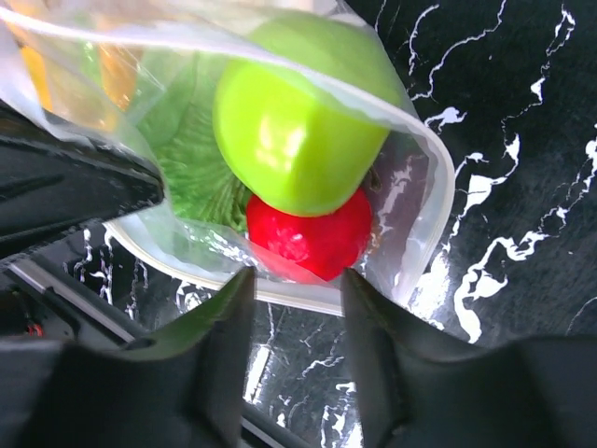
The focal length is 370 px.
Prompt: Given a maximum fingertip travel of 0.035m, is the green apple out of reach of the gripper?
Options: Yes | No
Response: Yes

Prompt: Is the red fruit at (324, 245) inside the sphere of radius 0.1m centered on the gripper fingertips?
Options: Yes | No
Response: Yes

